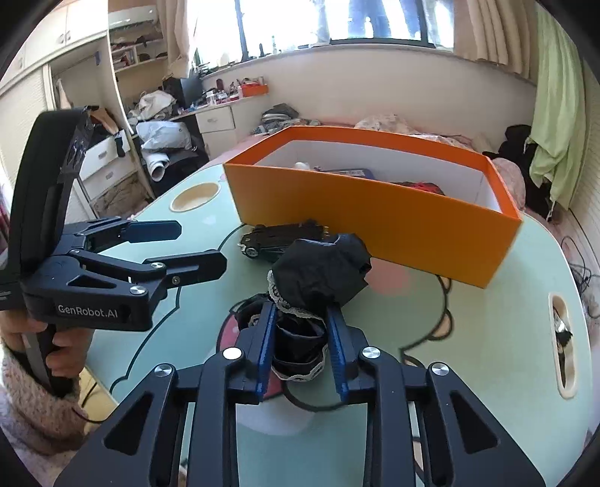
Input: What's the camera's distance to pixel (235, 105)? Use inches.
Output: Approx. 47.9 inches
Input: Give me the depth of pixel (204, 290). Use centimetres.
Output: Approx. 16.7 centimetres
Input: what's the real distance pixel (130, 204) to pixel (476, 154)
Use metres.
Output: Approx. 2.134 metres
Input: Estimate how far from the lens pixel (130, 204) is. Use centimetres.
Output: Approx. 154.8 centimetres
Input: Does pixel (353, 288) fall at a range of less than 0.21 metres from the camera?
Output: Yep
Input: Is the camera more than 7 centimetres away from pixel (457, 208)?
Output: Yep
